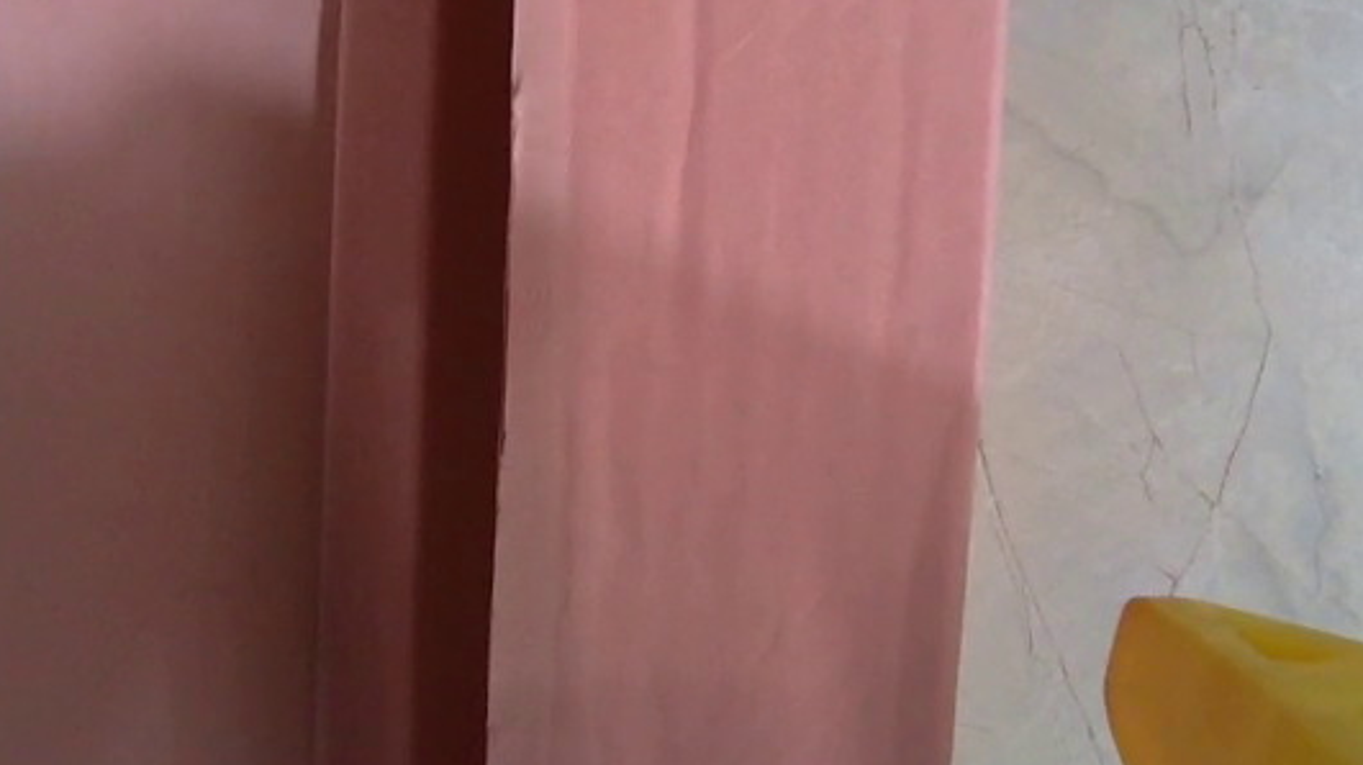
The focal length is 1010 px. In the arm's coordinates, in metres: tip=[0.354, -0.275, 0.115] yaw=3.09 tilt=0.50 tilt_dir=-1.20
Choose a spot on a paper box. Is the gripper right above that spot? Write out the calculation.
Paper box: pixel (601, 427)
Where the gripper would land: (661, 659)
Gap right in the image ≈ -0.002 m
Gap up in the image ≈ 0.023 m
Image right, in the arm's axes = (cos(yaw), sin(yaw)) = (cos(3.09), sin(3.09)) = (-0.999, 0.052)
Image up, in the arm's axes = (-sin(yaw), cos(yaw)) = (-0.052, -0.999)
Move = gap right × image right + gap up × image up = -0.002 × (-0.999, 0.052) + 0.023 × (-0.052, -0.999) = (0.001, -0.023) m
Goal = tip + move = (0.354, -0.275) + (0.001, -0.023) = (0.355, -0.298) m
Length of the move = √(0.001² + (-0.023)²) = 0.023 m
Lined up (within 0.02 m)? 0.023 ≥ 0.02, so no
